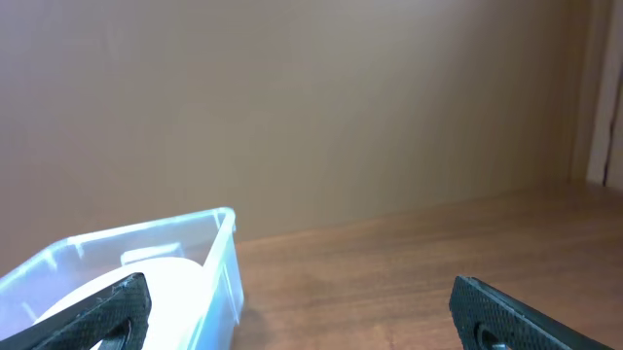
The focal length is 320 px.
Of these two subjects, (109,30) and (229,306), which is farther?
(109,30)

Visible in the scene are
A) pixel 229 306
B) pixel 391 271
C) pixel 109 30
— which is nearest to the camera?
pixel 229 306

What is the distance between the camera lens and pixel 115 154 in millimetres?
591

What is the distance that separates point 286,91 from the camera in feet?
1.86

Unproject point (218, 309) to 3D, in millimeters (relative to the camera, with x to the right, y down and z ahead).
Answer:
(-97, 147, 339)

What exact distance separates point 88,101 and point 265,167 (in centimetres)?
33.6

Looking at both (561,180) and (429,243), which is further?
(561,180)

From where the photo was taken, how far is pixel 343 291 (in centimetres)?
44.8

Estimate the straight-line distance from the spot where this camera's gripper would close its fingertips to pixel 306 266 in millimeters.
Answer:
448

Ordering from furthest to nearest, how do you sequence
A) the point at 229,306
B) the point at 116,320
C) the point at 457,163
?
the point at 457,163, the point at 229,306, the point at 116,320

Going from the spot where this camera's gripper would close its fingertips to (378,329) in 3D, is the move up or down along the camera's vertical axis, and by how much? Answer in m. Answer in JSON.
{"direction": "down", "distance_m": 0.148}

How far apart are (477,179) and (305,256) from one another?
15.01 inches

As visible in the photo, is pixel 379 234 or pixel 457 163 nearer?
pixel 379 234

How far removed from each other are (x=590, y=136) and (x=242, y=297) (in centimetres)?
71.2

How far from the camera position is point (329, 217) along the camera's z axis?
64.9 cm

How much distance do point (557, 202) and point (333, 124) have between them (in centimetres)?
43.6

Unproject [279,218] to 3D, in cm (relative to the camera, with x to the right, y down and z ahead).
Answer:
(-5.8, 9.1, 64.4)

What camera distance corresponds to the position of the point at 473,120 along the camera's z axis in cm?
60.0

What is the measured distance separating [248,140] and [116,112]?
0.24 m

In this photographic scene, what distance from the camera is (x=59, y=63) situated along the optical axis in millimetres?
538

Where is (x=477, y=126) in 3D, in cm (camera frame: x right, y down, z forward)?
(32.5, -9.0, 60.4)

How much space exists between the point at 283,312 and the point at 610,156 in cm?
66.3

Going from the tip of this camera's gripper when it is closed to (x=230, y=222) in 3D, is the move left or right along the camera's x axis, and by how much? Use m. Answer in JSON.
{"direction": "left", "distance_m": 0.105}

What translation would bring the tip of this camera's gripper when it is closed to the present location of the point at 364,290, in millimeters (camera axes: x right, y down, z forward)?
(79, 129, 347)

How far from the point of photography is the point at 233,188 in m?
0.62

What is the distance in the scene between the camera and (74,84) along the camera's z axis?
54.9cm

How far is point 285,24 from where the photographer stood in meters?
0.53
